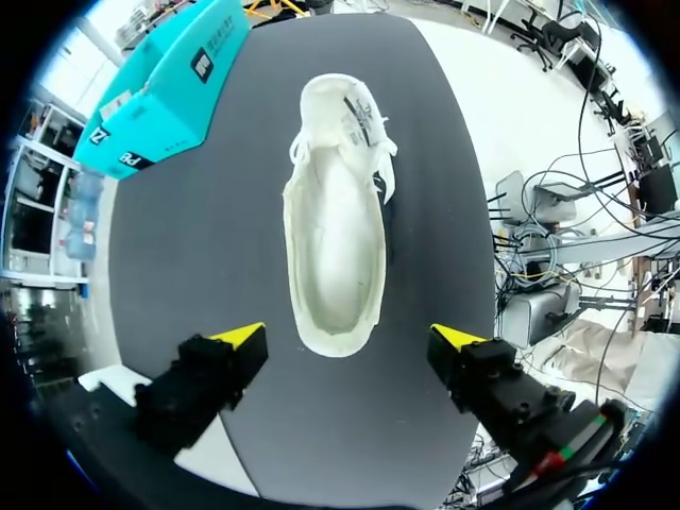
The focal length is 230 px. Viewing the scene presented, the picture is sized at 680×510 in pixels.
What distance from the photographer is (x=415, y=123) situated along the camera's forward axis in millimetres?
268

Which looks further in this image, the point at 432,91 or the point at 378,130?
the point at 432,91

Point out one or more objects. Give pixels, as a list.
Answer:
- shoebox (159, 90)
- shoe (334, 234)

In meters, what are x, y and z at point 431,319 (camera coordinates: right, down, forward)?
(0.104, 0.083, 0.245)

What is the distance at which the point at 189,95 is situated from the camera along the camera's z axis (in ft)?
0.68

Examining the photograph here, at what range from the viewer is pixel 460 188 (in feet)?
0.85

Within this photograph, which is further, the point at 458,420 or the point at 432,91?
the point at 432,91

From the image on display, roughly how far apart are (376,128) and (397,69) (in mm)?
290

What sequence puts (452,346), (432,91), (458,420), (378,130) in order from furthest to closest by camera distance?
(432,91) → (458,420) → (378,130) → (452,346)

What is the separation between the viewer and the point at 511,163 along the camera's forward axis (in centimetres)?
102.4

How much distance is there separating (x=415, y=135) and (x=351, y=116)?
184 mm

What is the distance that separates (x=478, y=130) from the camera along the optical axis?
1.05 meters

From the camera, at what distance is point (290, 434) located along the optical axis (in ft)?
0.77

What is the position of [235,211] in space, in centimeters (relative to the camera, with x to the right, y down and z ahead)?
(-14.3, -5.0, 26.4)

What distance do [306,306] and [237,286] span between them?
0.437 ft

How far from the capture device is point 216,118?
28.2 cm

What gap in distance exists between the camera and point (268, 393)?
24.1cm

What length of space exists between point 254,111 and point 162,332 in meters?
0.38
